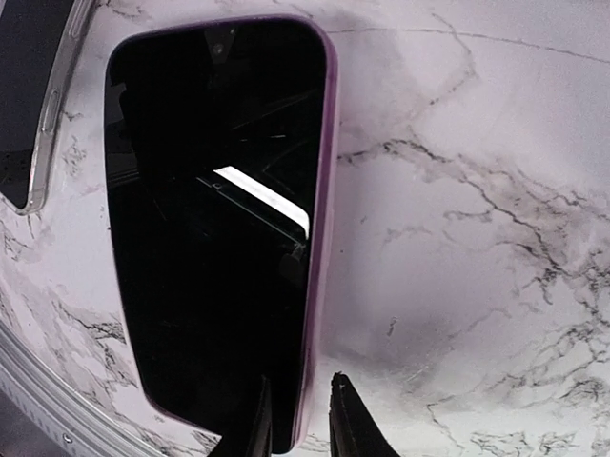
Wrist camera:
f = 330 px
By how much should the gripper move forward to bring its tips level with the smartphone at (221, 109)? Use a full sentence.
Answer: The along-axis distance from the fingertips to the smartphone at (221, 109) works out to 0.9 inches.
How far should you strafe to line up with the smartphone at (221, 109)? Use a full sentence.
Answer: Taken left-right from the claw, the smartphone at (221, 109) is located 0.8 inches left.
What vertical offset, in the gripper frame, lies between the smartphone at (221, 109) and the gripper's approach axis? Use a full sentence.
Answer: The vertical component of the smartphone at (221, 109)'s offset from the gripper axis, in the wrist image, is 3.1 inches up.
